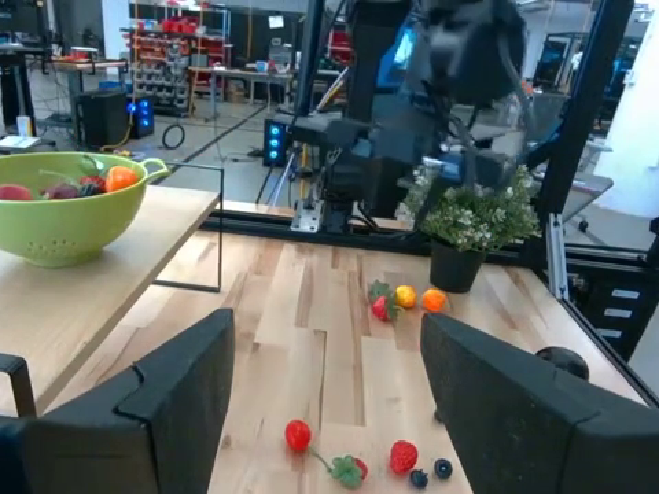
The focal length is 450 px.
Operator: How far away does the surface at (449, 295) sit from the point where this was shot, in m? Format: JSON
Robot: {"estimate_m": 0.7}
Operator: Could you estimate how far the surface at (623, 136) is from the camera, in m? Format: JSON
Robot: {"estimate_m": 3.6}
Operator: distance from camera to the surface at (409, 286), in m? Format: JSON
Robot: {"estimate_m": 0.7}
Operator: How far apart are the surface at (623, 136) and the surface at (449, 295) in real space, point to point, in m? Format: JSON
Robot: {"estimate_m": 3.6}
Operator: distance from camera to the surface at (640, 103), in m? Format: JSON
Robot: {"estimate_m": 3.4}
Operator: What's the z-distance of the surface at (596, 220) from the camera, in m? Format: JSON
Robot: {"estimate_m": 3.6}
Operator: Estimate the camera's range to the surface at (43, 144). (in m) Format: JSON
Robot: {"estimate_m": 3.3}
